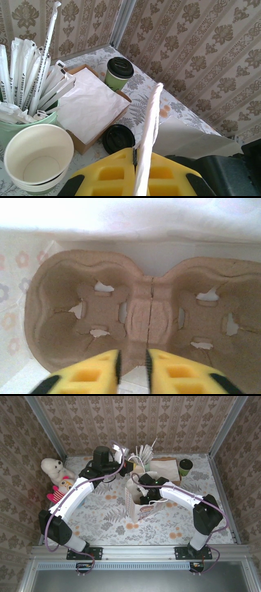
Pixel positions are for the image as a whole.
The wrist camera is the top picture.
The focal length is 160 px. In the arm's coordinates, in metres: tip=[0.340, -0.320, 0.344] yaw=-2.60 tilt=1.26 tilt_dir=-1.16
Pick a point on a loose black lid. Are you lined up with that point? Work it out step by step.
Loose black lid: pixel (118, 139)
Going straight down, the gripper lands at: (134, 156)
Gap right in the image ≈ 0.075 m (measured parallel to the ground, though from here the point appears left of the landing spot)
Gap up in the image ≈ 0.194 m
Image right, in the arm's axes = (cos(yaw), sin(yaw)) = (cos(-2.60), sin(-2.60)) = (-0.857, -0.516)
Image up, in the arm's axes = (-sin(yaw), cos(yaw)) = (0.516, -0.857)
Move = gap right × image right + gap up × image up = 0.075 × (-0.857, -0.516) + 0.194 × (0.516, -0.857) = (0.036, -0.205) m
New position = tip + move = (0.340, -0.320) + (0.036, -0.205) = (0.376, -0.525) m
Distance to move = √(0.036² + (-0.205)²) = 0.208 m
Lined up (within 0.02 m)? 0.208 ≥ 0.02, so no
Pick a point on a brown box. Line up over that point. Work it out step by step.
Brown box: pixel (87, 145)
Going straight down, the gripper lands at: (134, 156)
Gap right in the image ≈ -0.007 m
Gap up in the image ≈ 0.145 m
Image right, in the arm's axes = (cos(yaw), sin(yaw)) = (cos(-2.60), sin(-2.60)) = (-0.857, -0.516)
Image up, in the arm's axes = (-sin(yaw), cos(yaw)) = (0.516, -0.857)
Move = gap right × image right + gap up × image up = -0.007 × (-0.857, -0.516) + 0.145 × (0.516, -0.857) = (0.081, -0.121) m
New position = tip + move = (0.340, -0.320) + (0.081, -0.121) = (0.421, -0.441) m
Distance to move = √(0.081² + (-0.121)²) = 0.146 m
Lined up before moving (within 0.02 m)? 0.146 ≥ 0.02, so no
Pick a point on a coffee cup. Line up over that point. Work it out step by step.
Coffee cup: pixel (118, 75)
Going straight down, the gripper lands at: (134, 156)
Gap right in the image ≈ 0.035 m (measured parallel to the ground, though from here the point appears left of the landing spot)
Gap up in the image ≈ 0.349 m
Image right, in the arm's axes = (cos(yaw), sin(yaw)) = (cos(-2.60), sin(-2.60)) = (-0.857, -0.516)
Image up, in the arm's axes = (-sin(yaw), cos(yaw)) = (0.516, -0.857)
Move = gap right × image right + gap up × image up = 0.035 × (-0.857, -0.516) + 0.349 × (0.516, -0.857) = (0.150, -0.317) m
New position = tip + move = (0.340, -0.320) + (0.150, -0.317) = (0.490, -0.637) m
Distance to move = √(0.150² + (-0.317)²) = 0.351 m
Lined up before moving (within 0.02 m)? 0.351 ≥ 0.02, so no
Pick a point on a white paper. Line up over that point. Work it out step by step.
White paper: pixel (92, 106)
Going straight down, the gripper lands at: (134, 156)
Gap right in the image ≈ -0.018 m
Gap up in the image ≈ 0.264 m
Image right, in the arm's axes = (cos(yaw), sin(yaw)) = (cos(-2.60), sin(-2.60)) = (-0.857, -0.516)
Image up, in the arm's axes = (-sin(yaw), cos(yaw)) = (0.516, -0.857)
Move = gap right × image right + gap up × image up = -0.018 × (-0.857, -0.516) + 0.264 × (0.516, -0.857) = (0.152, -0.217) m
New position = tip + move = (0.340, -0.320) + (0.152, -0.217) = (0.492, -0.537) m
Distance to move = √(0.152² + (-0.217)²) = 0.265 m
Lined up before moving (within 0.02 m)? 0.265 ≥ 0.02, so no
